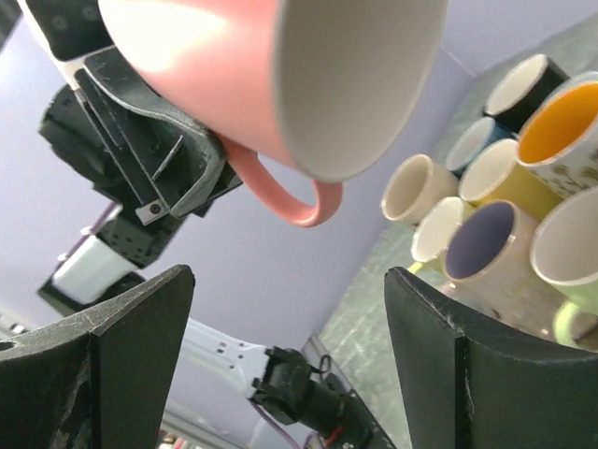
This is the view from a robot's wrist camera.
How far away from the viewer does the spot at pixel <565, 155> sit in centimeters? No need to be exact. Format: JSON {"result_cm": 32}
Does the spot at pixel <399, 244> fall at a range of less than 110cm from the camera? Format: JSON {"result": true}
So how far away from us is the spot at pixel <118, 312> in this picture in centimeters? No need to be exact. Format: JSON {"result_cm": 10}
